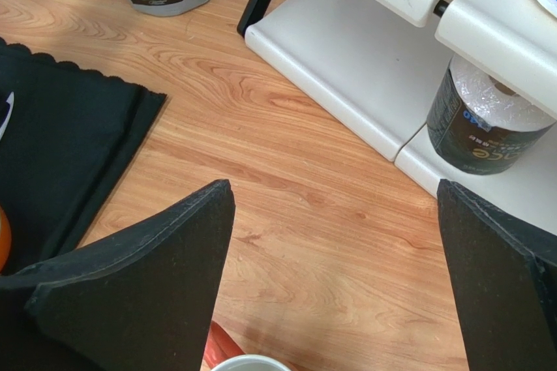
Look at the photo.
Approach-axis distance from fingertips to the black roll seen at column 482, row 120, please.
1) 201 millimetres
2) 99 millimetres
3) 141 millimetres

3) 141 millimetres

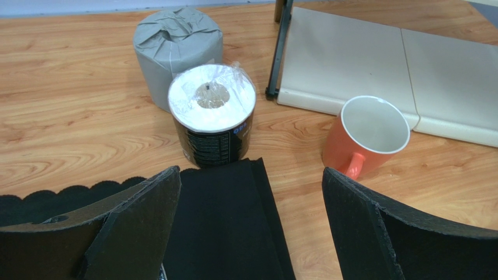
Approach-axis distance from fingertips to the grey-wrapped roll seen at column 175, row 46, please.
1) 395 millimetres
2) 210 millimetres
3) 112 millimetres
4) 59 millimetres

2) 210 millimetres

